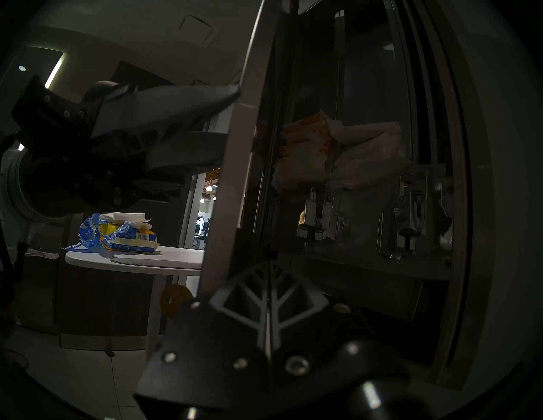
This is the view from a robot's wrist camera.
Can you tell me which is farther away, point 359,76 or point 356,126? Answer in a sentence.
Point 359,76 is further.

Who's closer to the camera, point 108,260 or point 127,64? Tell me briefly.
Going with point 108,260.

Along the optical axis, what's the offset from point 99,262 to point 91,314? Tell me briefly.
882 millimetres.

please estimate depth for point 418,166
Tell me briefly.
Depth: 213 millimetres.

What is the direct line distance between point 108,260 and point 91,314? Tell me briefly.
Best guess: 1454 millimetres.

